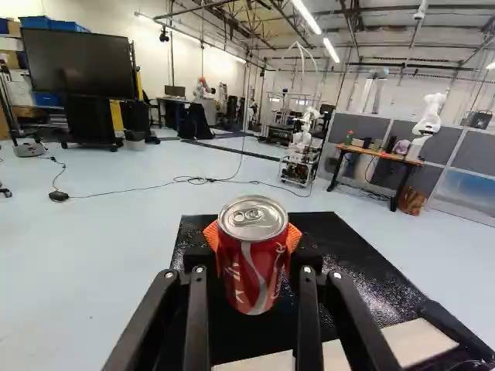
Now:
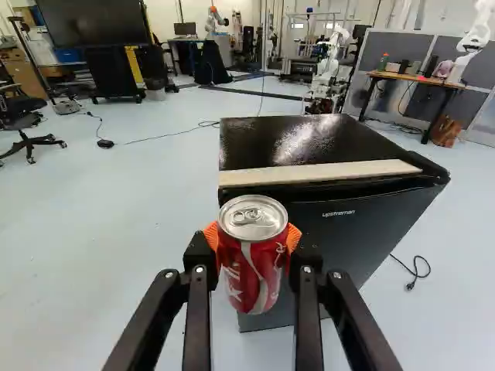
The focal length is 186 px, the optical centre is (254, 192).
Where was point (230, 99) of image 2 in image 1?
[210, 154]
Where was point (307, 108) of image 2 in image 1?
[284, 170]
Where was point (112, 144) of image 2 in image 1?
[67, 197]
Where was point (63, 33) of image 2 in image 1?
[47, 79]
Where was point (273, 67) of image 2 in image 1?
[253, 129]
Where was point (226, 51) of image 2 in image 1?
[211, 112]
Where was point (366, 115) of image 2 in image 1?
[338, 180]
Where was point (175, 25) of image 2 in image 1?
[166, 86]
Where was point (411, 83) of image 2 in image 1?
[375, 157]
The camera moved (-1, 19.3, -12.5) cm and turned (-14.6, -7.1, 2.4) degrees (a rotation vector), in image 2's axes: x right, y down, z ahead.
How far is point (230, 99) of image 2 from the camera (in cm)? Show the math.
Same point in image 1: (210, 154)
Lens distortion: small
Corrected for the turn = (210, 154) rotated by (14.6, 7.1, -2.4) degrees = (228, 104)
Parallax in y = 104 - 99 = 5 px, too small to triangulate
Estimated depth ≈ 406.9 cm
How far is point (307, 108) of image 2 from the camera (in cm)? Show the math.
Same point in image 1: (284, 170)
Lens distortion: small
Corrected for the turn = (284, 170) rotated by (14.6, 7.1, -2.4) degrees = (309, 116)
Parallax in y = 116 - 108 = 8 px, too small to triangulate
Estimated depth ≈ 297.6 cm
